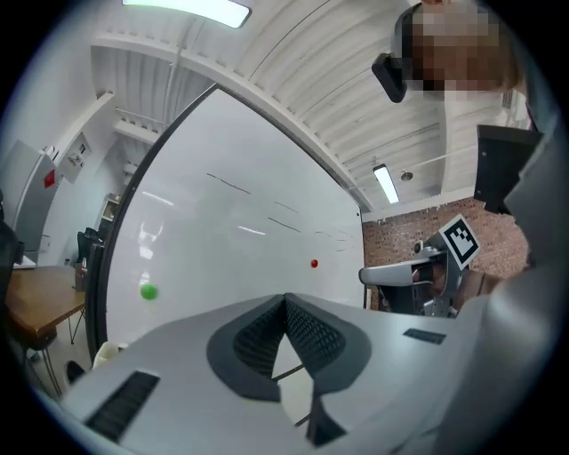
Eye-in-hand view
Query: What's the distance to the spot at pixel 264,148 from the camera position? Give it in metres. Reply in plain English.
Result: About 0.47 m.
Query: How far apart, point to point, are the spot at pixel 364,150 and the spot at pixel 352,236? Give it in metres. Reply in plain English.
Result: Around 2.01 m.
Query: Tell me if the spot at pixel 352,236 is farther away than the spot at pixel 370,163.
Result: nope
Query: From where the camera stands, is the spot at pixel 397,154 or the spot at pixel 167,257 closer? Reply in plain English.
Result: The closer one is the spot at pixel 167,257.
Query: Depth to the spot at pixel 364,150, please. Give it in metres. Reply in plain English.
Result: 1.99 m or so.
Query: Could you estimate how far the spot at pixel 377,119 is from the camera? Give it in metres. Reply in plain English.
Result: The depth is 1.42 m.
Query: dist the spot at pixel 397,154 to the spot at pixel 264,148? Give it in metres. Reply in plain English.
Result: Roughly 2.74 m in a straight line.
